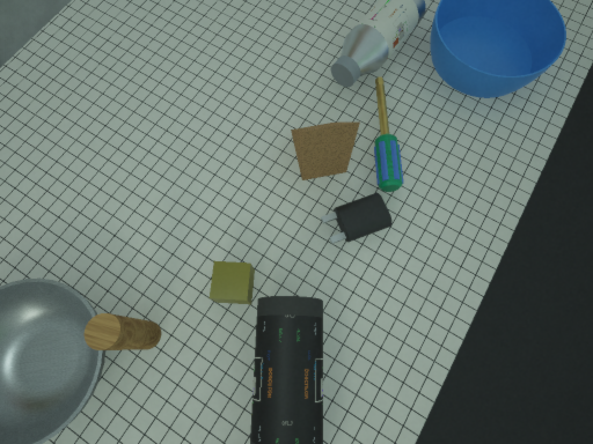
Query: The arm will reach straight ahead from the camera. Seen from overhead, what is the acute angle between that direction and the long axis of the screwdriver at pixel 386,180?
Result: 0 degrees.
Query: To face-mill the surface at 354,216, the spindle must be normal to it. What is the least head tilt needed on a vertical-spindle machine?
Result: 0 degrees.
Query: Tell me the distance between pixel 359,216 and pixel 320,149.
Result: 7 cm.
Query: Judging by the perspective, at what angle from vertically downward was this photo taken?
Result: 18 degrees.
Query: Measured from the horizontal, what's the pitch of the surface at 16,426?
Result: 49 degrees.
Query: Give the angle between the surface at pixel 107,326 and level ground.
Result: 0 degrees.
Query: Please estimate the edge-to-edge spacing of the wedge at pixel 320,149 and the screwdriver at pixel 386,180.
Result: 3 cm.
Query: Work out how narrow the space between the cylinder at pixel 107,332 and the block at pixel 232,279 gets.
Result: 6 cm.
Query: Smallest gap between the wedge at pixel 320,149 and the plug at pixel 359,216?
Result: 4 cm.
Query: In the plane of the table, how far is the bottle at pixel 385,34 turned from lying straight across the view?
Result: 52 degrees.
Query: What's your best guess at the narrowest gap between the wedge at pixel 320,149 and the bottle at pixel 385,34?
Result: 4 cm.
